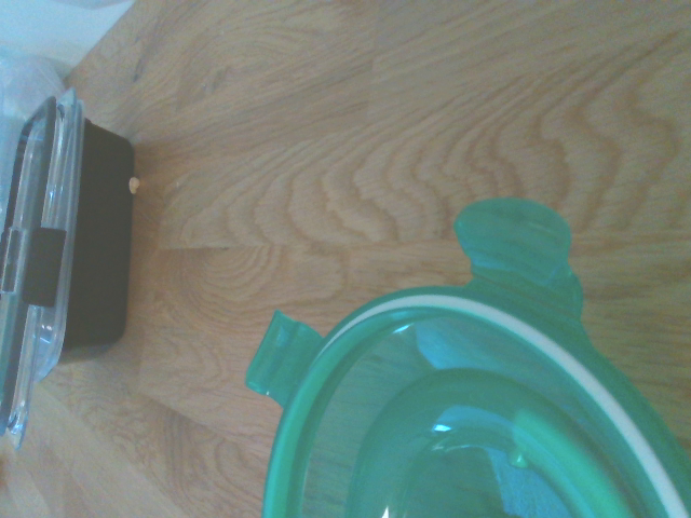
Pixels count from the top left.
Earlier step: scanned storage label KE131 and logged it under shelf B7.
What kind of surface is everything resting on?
The things are resting on a light brown surface with a wood-grain pattern.
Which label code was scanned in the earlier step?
KE131
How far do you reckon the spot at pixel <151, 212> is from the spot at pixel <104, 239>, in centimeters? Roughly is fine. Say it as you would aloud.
four centimetres
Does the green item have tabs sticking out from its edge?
Yes, tabs stick out from its rim.
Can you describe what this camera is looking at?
A see-through green lid or shallow container with a pale seal and clip-like tabs fills the lower right. At the left edge is a dark container with a clear top and dark clips, with a tiny pale object beside it. Between them is a mostly bare stretch of wood-grain surface.
